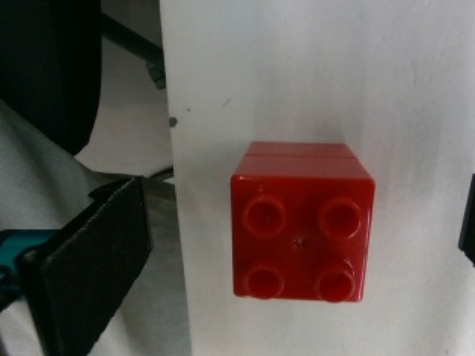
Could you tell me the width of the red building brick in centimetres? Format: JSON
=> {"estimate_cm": 3.0}
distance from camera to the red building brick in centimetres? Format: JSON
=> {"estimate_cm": 7.2}
